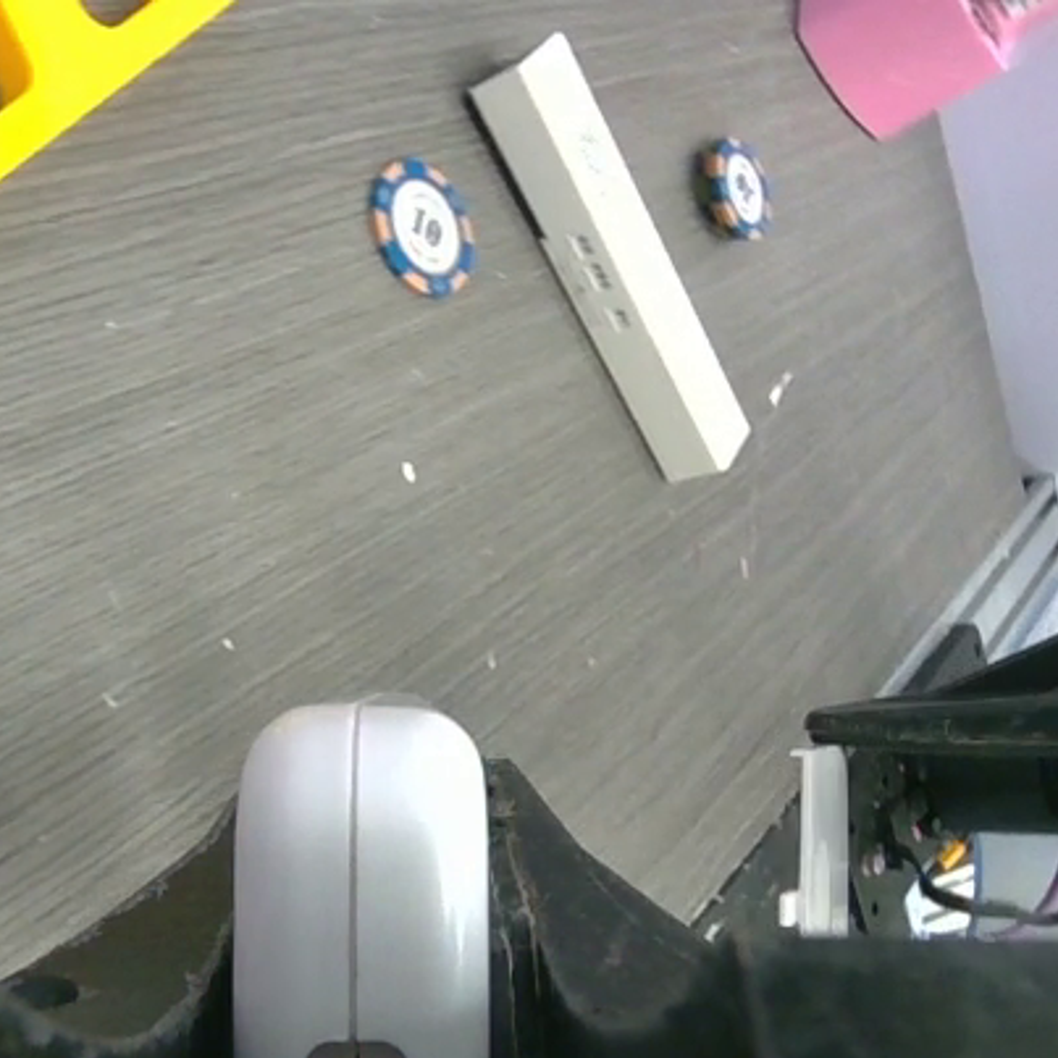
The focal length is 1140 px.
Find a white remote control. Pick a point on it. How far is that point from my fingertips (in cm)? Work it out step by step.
Where the fingertips would meet: pixel (393, 773), depth ≈ 14.9 cm
White remote control: pixel (358, 946), depth ≈ 7.7 cm
Forward = object depth − fingertip depth = 7.7 − 14.9 = -7.2 cm
Right of the fingertips ≈ -0.1 cm
Down from the fingertips ≈ 0.3 cm
Distance = √(forward² + right² + down²) = √((-7.2)² + (-0.1)² + 0.3²) = 7.2 cm
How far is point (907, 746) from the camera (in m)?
0.190
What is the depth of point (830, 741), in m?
0.197
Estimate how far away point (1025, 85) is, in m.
0.653
